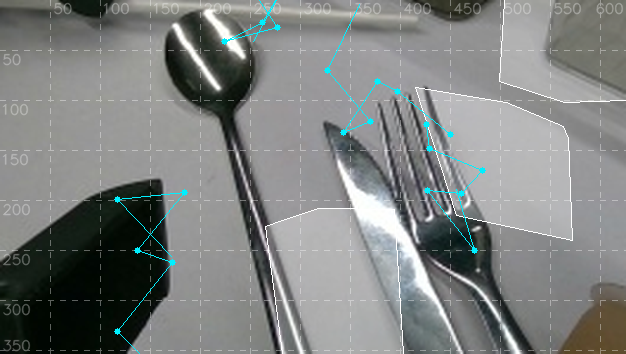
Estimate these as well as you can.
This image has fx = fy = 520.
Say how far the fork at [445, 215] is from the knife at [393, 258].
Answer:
approx. 2.3 centimeters
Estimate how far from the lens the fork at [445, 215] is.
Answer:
approx. 15.9 centimeters
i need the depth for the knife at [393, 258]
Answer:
approx. 15.2 centimeters
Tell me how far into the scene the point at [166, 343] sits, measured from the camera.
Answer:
approx. 14.7 centimeters
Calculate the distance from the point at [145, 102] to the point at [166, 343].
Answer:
approx. 10.7 centimeters
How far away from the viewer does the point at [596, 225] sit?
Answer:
approx. 15.1 centimeters
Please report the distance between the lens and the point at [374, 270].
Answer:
approx. 15.2 centimeters
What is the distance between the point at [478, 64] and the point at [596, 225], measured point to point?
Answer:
approx. 8.3 centimeters
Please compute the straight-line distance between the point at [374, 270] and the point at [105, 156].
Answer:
approx. 11.3 centimeters
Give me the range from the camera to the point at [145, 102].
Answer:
approx. 21.6 centimeters
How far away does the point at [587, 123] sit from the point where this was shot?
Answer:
approx. 17.7 centimeters
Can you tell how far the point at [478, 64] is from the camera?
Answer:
approx. 20.5 centimeters
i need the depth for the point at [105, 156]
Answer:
approx. 19.9 centimeters
